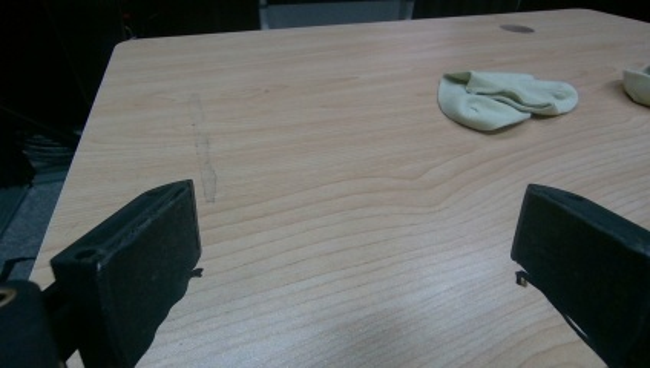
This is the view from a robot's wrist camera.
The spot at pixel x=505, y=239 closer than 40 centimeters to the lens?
yes
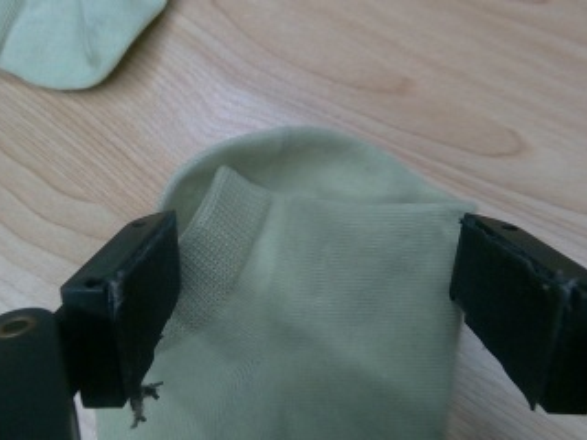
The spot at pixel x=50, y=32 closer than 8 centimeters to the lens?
no
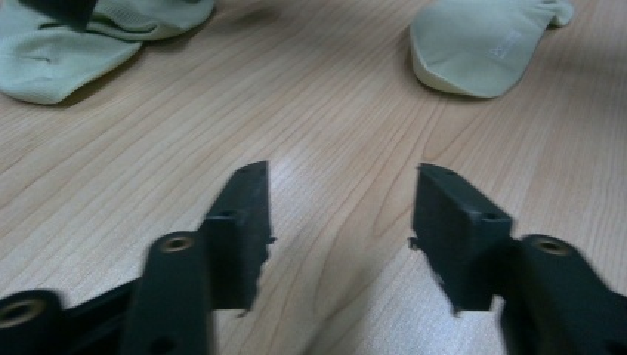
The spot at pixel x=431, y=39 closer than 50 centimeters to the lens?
yes
